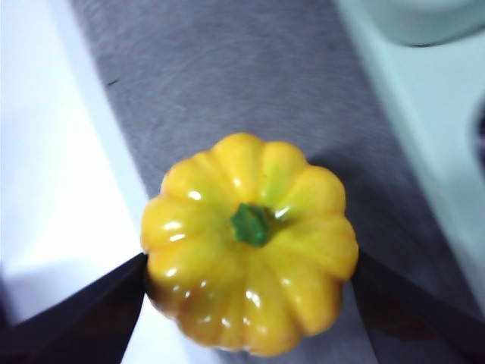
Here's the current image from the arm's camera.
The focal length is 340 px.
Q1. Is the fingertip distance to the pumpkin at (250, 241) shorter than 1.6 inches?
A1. Yes

